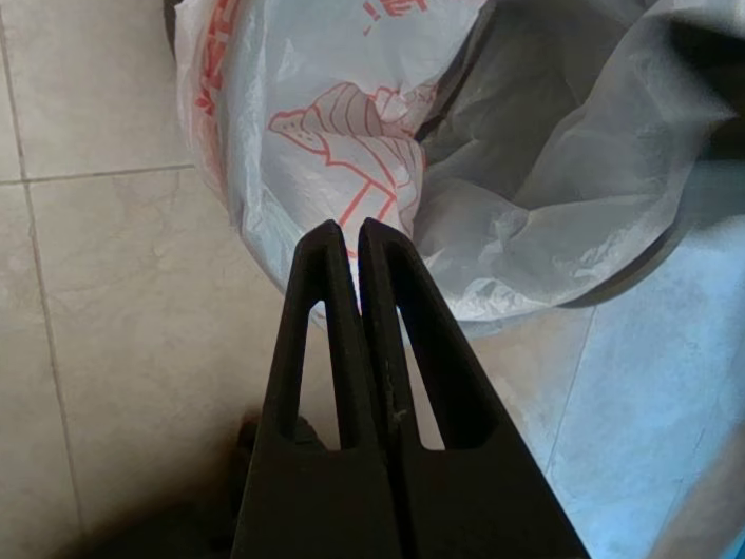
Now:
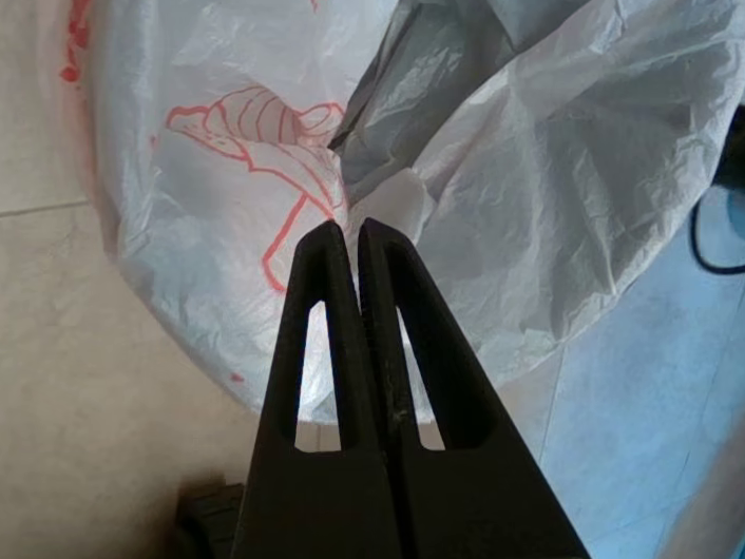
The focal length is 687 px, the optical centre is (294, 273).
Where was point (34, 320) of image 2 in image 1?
[138, 261]
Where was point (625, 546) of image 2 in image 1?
[636, 511]
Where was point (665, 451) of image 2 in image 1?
[681, 426]
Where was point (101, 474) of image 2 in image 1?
[181, 396]
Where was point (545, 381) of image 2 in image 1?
[570, 349]
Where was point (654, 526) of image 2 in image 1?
[666, 496]
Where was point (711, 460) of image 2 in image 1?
[726, 438]
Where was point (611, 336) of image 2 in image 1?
[636, 314]
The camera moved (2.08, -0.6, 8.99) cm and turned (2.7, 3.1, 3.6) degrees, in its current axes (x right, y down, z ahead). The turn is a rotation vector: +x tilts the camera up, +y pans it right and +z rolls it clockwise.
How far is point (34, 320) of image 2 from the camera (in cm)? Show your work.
In image 1: (138, 261)
Lens distortion: small
Corrected for the turn = (138, 261) rotated by (-2.7, -3.1, -3.6) degrees = (99, 305)
Disparity in x = 99 − 34 = 65 px
Pixels from centre = 99 − 294 = -195 px
Depth = (focal length × move right − pixels from centre × move ahead) / disparity = (687 × 2.08 − (-195) × 8.99) / 65 = (1428.96 − (-1753.05)) / 65 = 3182.01 / 65 = 49.0 cm
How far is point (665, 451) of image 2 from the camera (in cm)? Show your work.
In image 1: (681, 426)
Lens distortion: small
Corrected for the turn = (681, 426) rotated by (-2.7, -3.1, -3.6) degrees = (647, 432)
Disparity in y = 432 − 451 = -19 px
Pixels from centre = 432 − 273 = 159 px
Depth = (focal length × move down − pixels from centre × move ahead) / disparity = (687 × (-0.6) − 159 × 8.99) / (-19) = (-412.2 − 1429.41) / (-19) = -1841.61 / (-19) = 96.9 cm
